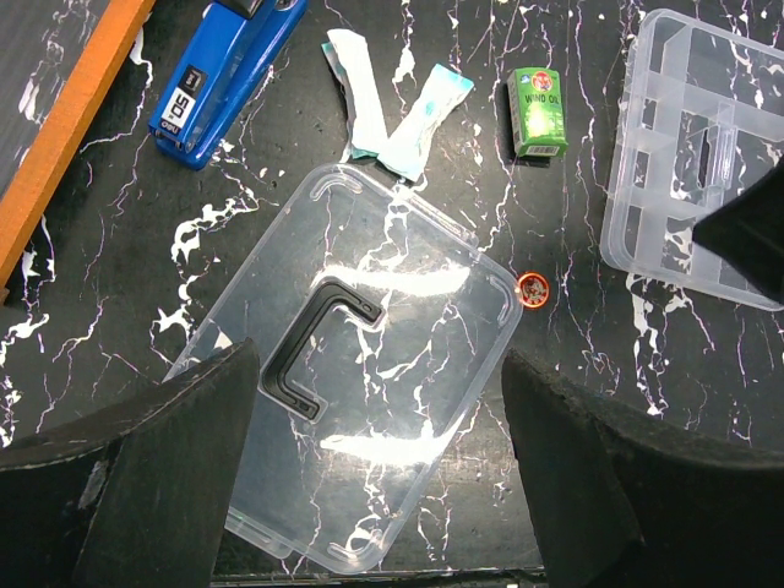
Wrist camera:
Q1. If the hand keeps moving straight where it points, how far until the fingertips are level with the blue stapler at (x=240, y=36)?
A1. Counting only the direction the gripper points, the blue stapler at (x=240, y=36) is ahead of the jaw tips by 21.0 cm.

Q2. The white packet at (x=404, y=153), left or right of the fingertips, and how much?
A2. The horizontal offset in the image from the tool tip to the white packet at (x=404, y=153) is 1.5 cm to the right.

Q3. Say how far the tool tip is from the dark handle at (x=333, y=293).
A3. The gap between the jaw tips and the dark handle at (x=333, y=293) is about 14.9 cm.

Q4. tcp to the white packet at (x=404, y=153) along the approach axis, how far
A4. Along the tool axis, the white packet at (x=404, y=153) sits beyond the tool tip by 20.2 cm.

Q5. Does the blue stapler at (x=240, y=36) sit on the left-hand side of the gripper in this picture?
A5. yes

